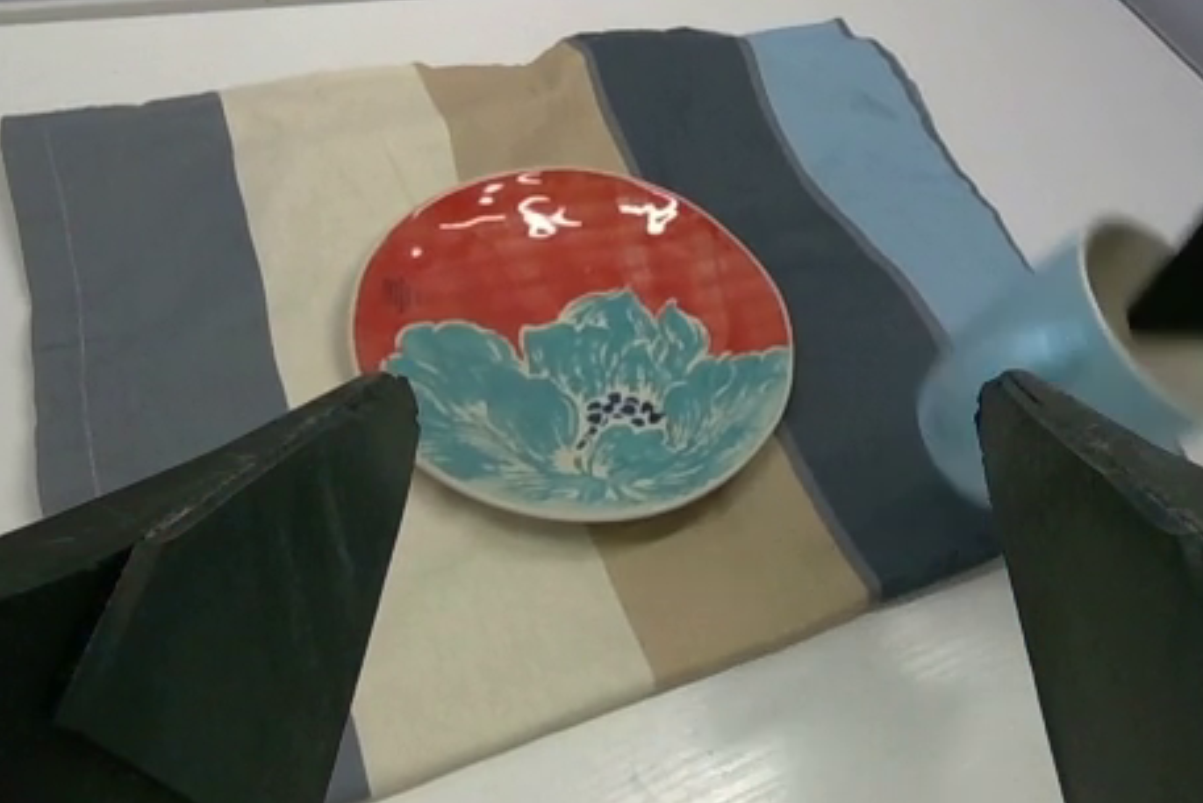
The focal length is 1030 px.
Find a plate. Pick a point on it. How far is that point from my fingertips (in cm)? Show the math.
Where the fingertips would meet: pixel (696, 382), depth ≈ 14.9 cm
Plate: pixel (590, 340), depth ≈ 52.7 cm
Ahead = object depth − fingertip depth = 52.7 − 14.9 = 37.8 cm
Right of the fingertips ≈ -6.9 cm
Down from the fingertips ≈ 2.0 cm
Distance = √(ahead² + right² + down²) = √(37.8² + (-6.9)² + 2.0²) = 38.5 cm
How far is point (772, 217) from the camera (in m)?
0.621
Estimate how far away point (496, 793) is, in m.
0.384
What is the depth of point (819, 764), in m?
0.420
